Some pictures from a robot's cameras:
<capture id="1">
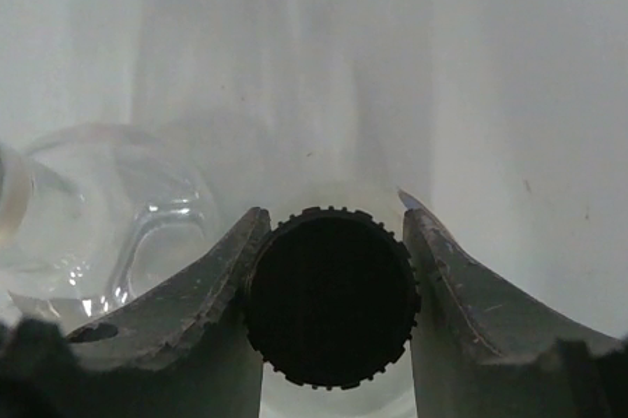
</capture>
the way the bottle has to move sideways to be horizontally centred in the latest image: right.
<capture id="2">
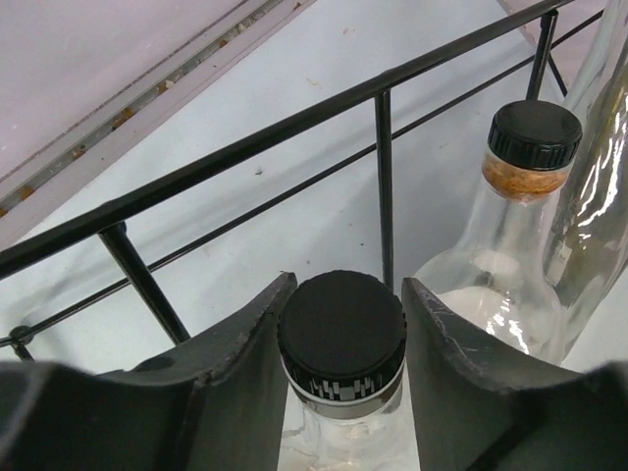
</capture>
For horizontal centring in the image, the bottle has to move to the left.
